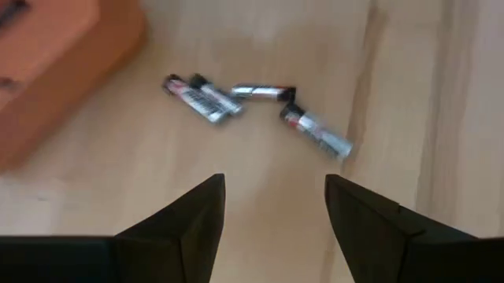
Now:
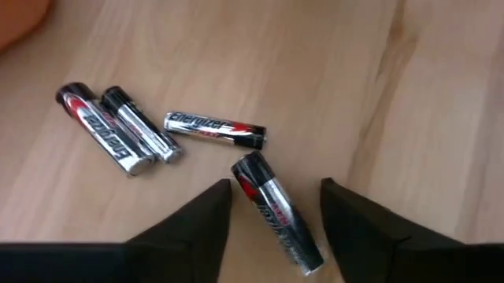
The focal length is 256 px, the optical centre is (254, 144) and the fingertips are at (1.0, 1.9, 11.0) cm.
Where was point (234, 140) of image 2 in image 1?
[277, 96]
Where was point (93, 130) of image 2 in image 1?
[190, 100]
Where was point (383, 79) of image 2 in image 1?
[367, 51]
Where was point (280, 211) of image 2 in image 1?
[315, 129]
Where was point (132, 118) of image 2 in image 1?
[211, 90]
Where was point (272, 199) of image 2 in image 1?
[309, 124]
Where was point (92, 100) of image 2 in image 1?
[185, 82]
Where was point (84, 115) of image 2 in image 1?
[184, 92]
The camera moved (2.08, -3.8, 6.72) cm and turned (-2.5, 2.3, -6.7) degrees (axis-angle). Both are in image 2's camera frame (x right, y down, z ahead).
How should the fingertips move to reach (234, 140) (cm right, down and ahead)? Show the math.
In image 1: (277, 96)
Lens distortion: small
Corrected for the turn = (277, 96) rotated by (2.5, -2.3, 6.7) degrees = (273, 87)
Shift in y = 87 − 140 = -53 px
Pixels from centre = 87 − 144 = -57 px
Depth = (focal length × move down − pixels from centre × move ahead) / shift = (256 × (-3.8) − (-57) × 6.72) / (-53) = (-972.8 − (-383.04)) / (-53) = -589.76 / (-53) = 11.1 cm
Right of the camera = (x − centre x) × depth / focal length = (234 − 254) × 11.1 / 256 = -0.9 cm
Down from the camera = (y − centre y) × depth / focal length = (140 − 144) × 11.1 / 256 = -0.2 cm
Offset = (right, down, depth) − fingertips = (-0.9, -0.2, 11.1) − (1.0, 1.9, 11.0) = (-1.9, -2.1, 0.1) cm
Between the fingers? no
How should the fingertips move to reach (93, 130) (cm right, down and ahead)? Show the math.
In image 1: (190, 100)
Lens distortion: small
Corrected for the turn = (190, 100) rotated by (2.5, -2.3, 6.7) degrees = (185, 80)
Shift in x = 185 − 93 = 92 px
Pixels from centre = 185 − 254 = -69 px
Depth = (focal length × move right − pixels from centre × move ahead) / shift = (256 × 2.08 − (-69) × 6.72) / 92 = (532.48 − (-463.68)) / 92 = 996.16 / 92 = 10.8 cm
Right of the camera = (x − centre x) × depth / focal length = (93 − 254) × 10.8 / 256 = -6.8 cm
Down from the camera = (y − centre y) × depth / focal length = (130 − 144) × 10.8 / 256 = -0.6 cm
Offset = (right, down, depth) − fingertips = (-6.8, -0.6, 10.8) − (1.0, 1.9, 11.0) = (-7.8, -2.5, -0.2) cm
Between the fingers? no
